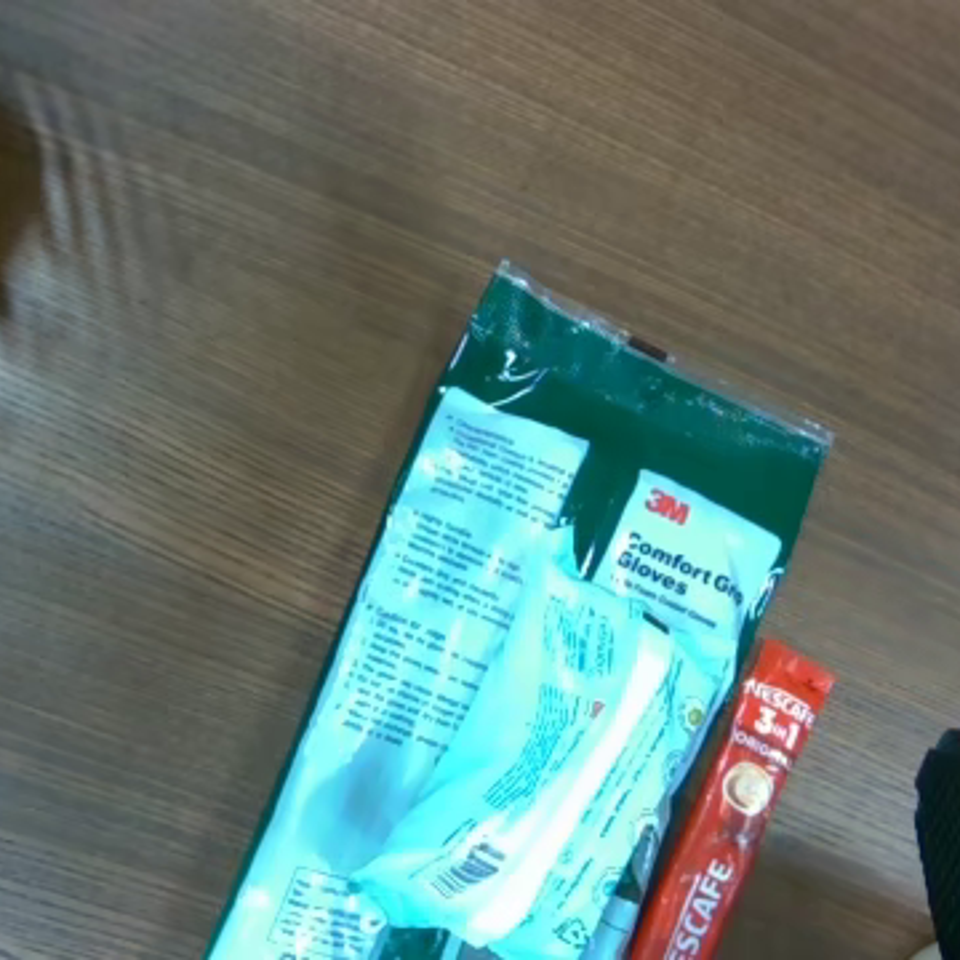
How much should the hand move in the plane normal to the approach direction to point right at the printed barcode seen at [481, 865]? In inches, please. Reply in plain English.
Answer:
Aligning the claw with the printed barcode seen at [481, 865] in the end effector's frame takes 0.2 inches to the right and 5.1 inches down.
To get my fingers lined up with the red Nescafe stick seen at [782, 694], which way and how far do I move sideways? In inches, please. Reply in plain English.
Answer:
The sideways correction needed to align the end effector with the red Nescafe stick seen at [782, 694] is 4.3 inches to the right.
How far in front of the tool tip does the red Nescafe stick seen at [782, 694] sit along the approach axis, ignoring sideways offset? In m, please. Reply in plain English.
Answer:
The forward distance from the fingertips along the approach axis to the red Nescafe stick seen at [782, 694] is 0.168 meters.
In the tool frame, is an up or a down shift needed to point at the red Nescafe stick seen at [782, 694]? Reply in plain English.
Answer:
In gripper coordinates, pointing straight at the red Nescafe stick seen at [782, 694] requires the gripper to move down.
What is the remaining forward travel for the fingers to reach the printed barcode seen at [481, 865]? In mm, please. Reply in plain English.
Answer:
The approach depth from the fingertips to the printed barcode seen at [481, 865] is about 98 millimeters.
